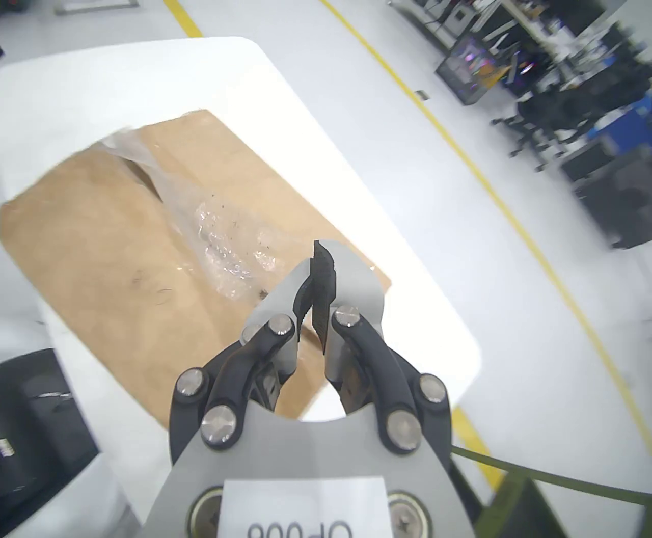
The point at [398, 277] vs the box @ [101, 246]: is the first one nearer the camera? No.
